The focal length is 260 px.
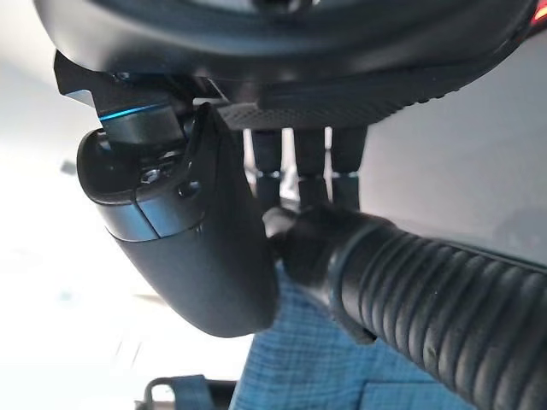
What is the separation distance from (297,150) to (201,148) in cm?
8.4

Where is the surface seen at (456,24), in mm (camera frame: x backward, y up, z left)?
(-47, 35, -34)

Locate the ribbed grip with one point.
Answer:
(426,283)

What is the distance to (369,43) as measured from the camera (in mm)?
49

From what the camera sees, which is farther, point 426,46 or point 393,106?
point 393,106

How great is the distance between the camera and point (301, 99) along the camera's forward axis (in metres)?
0.069

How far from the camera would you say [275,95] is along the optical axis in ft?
0.222

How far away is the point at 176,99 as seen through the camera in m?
0.063

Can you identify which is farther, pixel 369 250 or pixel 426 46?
pixel 369 250

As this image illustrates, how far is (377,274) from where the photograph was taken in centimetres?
7.0

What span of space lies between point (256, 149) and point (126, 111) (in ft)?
0.274

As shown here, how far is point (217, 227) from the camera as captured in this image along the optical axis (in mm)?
69

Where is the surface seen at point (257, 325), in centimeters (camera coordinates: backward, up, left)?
(-9.8, -4.3, 0.5)

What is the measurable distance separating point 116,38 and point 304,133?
0.097 meters

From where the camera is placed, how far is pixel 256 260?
86 millimetres

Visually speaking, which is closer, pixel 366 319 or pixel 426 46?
pixel 426 46

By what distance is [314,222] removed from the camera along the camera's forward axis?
0.095 m

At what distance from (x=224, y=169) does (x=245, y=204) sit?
1.3cm
